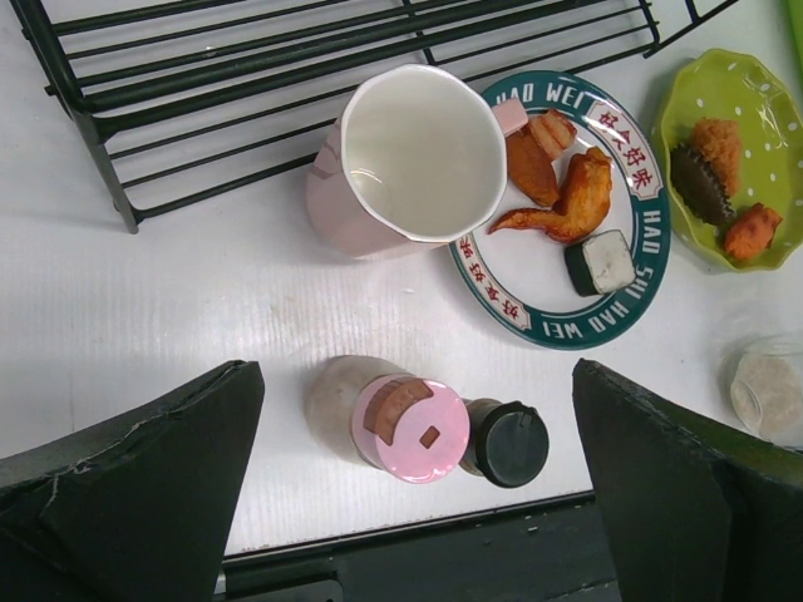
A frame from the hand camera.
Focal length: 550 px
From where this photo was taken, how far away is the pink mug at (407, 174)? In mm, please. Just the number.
316

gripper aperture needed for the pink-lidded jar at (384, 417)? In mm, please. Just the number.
46

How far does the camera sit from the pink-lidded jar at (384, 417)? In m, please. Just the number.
0.240

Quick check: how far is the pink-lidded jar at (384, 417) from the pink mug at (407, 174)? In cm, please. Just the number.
14.6

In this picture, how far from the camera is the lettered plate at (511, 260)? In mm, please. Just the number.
383

